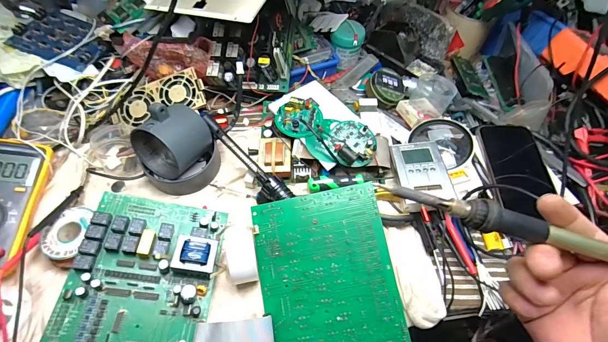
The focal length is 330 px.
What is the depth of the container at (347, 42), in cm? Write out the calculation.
Edge pixels: (346, 19), (345, 69)
Actual span ≈ 9.5 cm
Span in pixels = √((346 − 345)² + (69 − 19)²) = 50 px
Depth = focal length × actual span / span in pixels = 330 × 9.5 / 50 = 62.7 cm
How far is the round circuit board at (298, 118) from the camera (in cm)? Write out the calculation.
Edge pixels: (273, 118), (323, 118)
Actual span ≈ 7.6 cm
Span in pixels = 323 − 273 = 50 px
Depth = focal length × actual span / span in pixels = 330 × 7.6 / 50 = 50.2 cm
